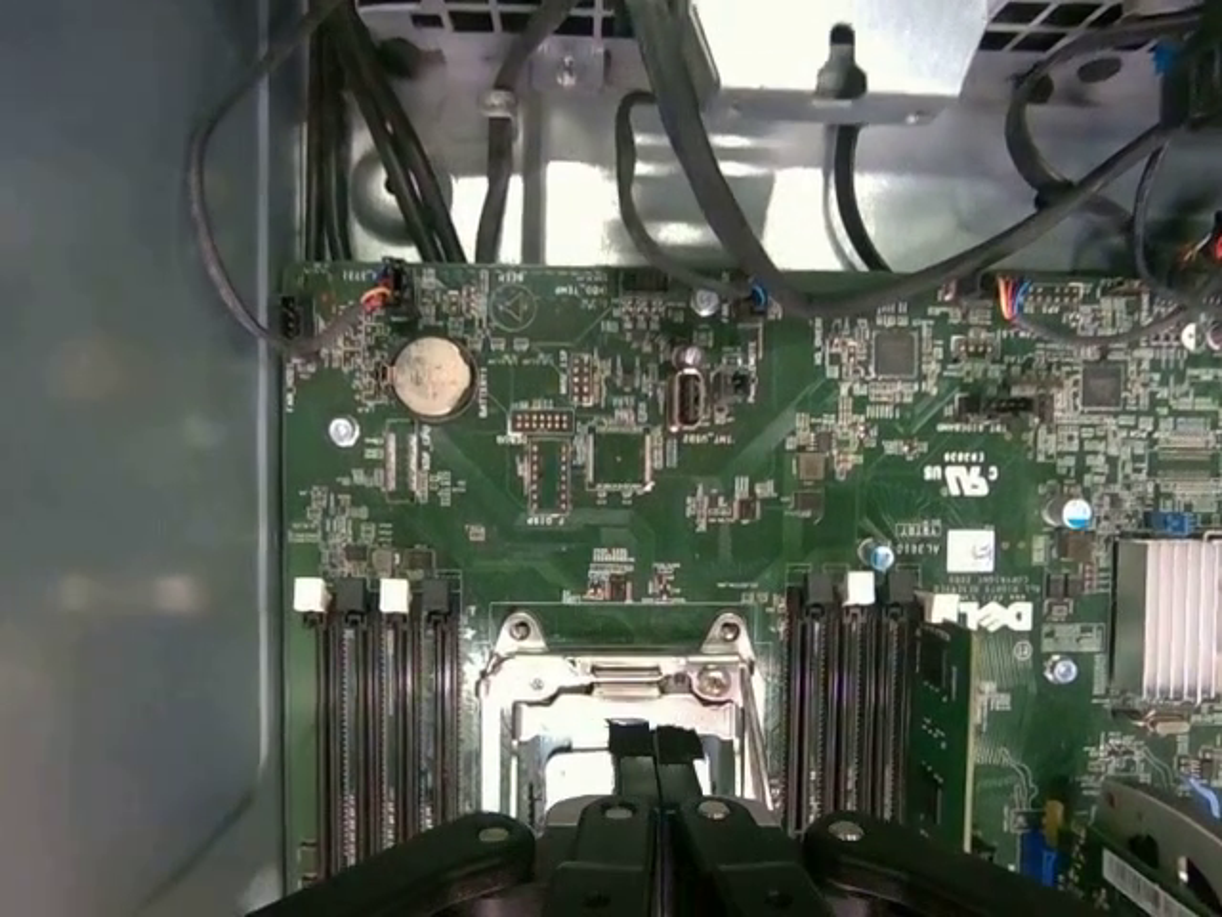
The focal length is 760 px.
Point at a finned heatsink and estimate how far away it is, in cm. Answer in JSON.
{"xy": [1169, 587], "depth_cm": 19.8}
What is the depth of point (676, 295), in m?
0.20
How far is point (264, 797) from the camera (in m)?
0.19
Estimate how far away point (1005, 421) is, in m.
0.20
